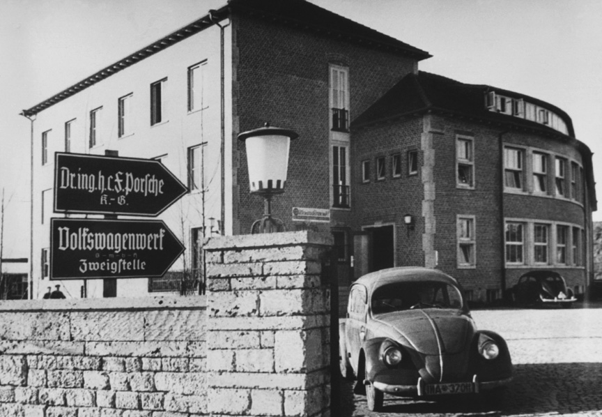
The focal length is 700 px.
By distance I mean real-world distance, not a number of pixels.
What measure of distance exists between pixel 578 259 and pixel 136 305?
89.2ft

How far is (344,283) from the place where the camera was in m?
25.2

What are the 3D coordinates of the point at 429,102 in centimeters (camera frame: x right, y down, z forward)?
(444, -365, 2408)

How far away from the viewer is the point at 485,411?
768 centimetres

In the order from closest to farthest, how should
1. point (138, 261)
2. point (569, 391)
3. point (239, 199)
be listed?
point (138, 261) < point (569, 391) < point (239, 199)

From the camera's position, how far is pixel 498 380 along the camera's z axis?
25.0 feet

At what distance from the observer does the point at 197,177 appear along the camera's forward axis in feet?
82.5

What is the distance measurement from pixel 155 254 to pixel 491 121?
20.8 m

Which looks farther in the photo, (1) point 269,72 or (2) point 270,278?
(1) point 269,72

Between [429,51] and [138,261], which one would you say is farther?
[429,51]

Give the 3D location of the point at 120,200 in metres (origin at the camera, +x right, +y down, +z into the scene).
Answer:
(-1.76, -0.08, 6.77)

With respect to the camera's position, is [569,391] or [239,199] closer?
[569,391]

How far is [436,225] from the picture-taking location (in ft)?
78.4

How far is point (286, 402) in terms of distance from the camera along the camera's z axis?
540 centimetres

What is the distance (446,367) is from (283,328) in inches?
108

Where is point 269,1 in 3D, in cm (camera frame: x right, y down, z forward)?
(-112, -727, 2452)

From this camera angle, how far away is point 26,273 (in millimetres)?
35500

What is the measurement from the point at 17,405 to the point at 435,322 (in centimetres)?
460

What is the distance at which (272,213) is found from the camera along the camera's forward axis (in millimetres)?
23969

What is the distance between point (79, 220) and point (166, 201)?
90 centimetres

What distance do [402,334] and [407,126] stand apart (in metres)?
17.6

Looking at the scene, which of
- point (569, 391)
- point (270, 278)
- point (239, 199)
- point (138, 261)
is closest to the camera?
point (270, 278)

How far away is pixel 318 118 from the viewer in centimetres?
2573
